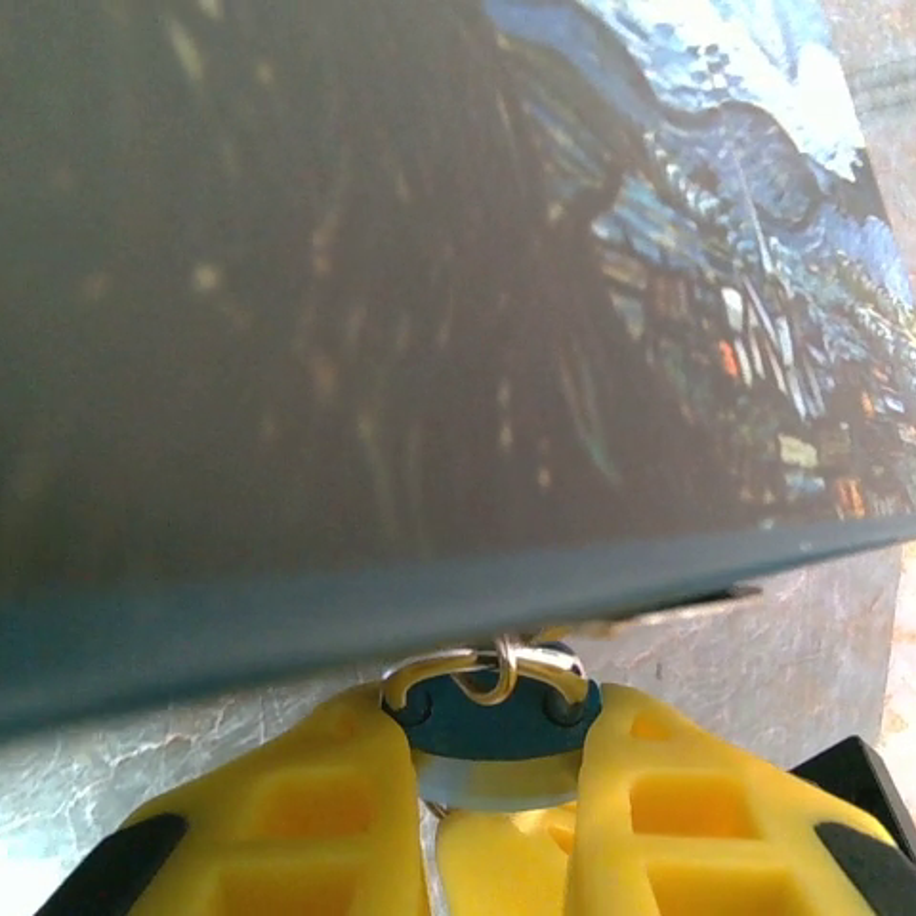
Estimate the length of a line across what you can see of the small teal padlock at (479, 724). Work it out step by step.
Real size ≈ 2.1 cm
Opposite edges: (399, 724), (590, 724)
Apparent size = 590 - 399 = 191 px
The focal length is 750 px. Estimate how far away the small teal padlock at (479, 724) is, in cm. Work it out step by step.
Distance from the camera = focal length * real size / apparent size = 750 * 2.1 / 191 = 8.2 cm
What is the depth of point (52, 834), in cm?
12.3
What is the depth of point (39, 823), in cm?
12.1
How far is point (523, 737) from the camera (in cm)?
8.1
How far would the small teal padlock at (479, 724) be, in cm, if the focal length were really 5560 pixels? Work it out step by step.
Distance from the camera = focal length * real size / apparent size = 5560 * 2.1 / 191 = 61.1 cm
